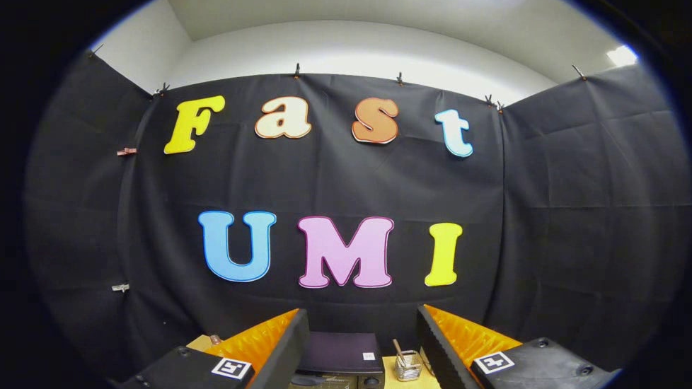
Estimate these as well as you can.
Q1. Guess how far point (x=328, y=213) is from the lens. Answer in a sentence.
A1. Seen from the camera, point (x=328, y=213) lies at a depth of 85.1cm.

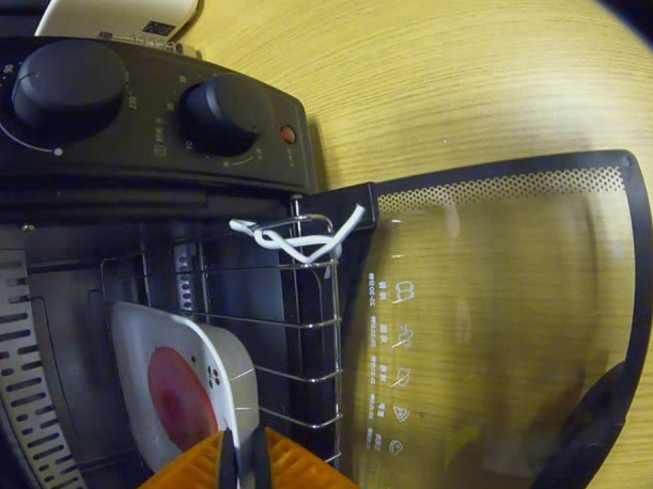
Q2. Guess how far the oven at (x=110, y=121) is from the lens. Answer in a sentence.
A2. Seen from the camera, the oven at (x=110, y=121) lies at a depth of 8.0cm.

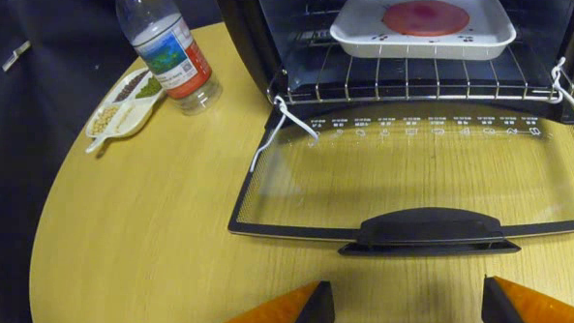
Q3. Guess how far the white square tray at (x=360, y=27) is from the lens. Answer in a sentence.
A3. Seen from the camera, the white square tray at (x=360, y=27) lies at a depth of 23.6cm.

